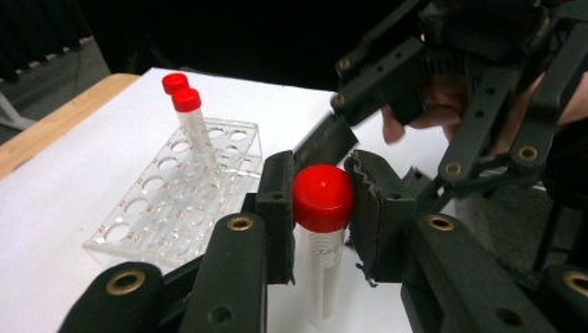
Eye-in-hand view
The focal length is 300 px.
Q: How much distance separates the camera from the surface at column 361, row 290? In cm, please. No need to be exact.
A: 25 cm
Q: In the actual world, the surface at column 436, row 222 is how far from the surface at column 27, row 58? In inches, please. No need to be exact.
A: 99 in
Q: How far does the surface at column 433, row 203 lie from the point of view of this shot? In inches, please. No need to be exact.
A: 5 in
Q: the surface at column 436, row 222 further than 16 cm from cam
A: no
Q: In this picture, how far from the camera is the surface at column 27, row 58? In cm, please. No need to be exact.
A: 183 cm
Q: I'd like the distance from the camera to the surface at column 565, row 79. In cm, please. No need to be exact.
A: 10 cm
